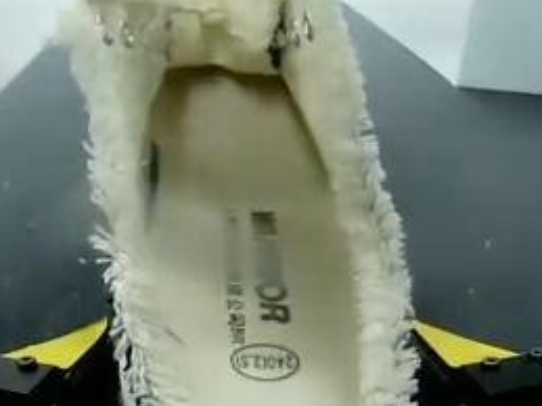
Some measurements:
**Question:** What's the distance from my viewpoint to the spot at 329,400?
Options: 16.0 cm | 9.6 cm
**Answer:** 9.6 cm

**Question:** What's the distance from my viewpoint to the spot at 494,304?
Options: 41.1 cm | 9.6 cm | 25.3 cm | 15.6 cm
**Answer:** 15.6 cm

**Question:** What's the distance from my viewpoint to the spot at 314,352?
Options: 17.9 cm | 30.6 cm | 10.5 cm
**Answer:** 10.5 cm

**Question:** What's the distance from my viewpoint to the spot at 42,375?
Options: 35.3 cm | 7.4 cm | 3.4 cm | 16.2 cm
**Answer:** 7.4 cm

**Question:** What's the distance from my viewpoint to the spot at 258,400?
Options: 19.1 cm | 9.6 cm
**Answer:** 9.6 cm

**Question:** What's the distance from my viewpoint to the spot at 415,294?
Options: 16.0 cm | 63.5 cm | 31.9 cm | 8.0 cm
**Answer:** 16.0 cm

